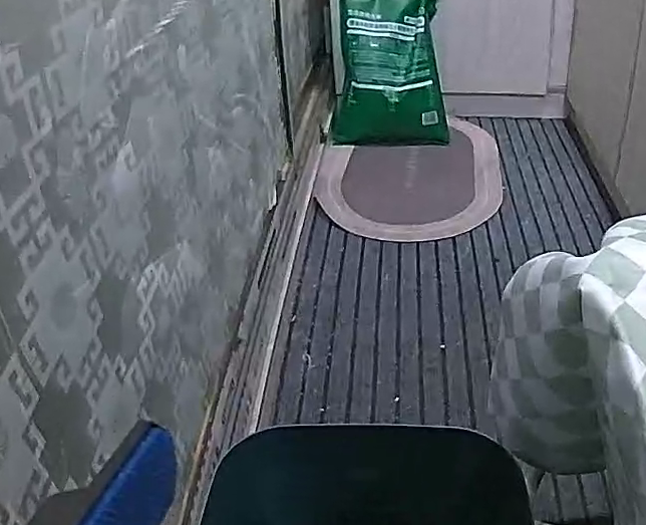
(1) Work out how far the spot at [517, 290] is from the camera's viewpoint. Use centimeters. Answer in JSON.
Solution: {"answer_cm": 41.6}
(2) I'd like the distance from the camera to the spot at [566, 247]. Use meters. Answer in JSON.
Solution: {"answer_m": 1.053}
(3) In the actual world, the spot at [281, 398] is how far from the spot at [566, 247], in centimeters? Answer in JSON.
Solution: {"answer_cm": 58.0}
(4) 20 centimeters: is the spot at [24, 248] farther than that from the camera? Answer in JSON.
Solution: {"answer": true}
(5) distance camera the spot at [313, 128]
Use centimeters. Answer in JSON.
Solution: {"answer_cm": 130.0}
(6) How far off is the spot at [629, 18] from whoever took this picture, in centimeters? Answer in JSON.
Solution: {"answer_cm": 94.4}
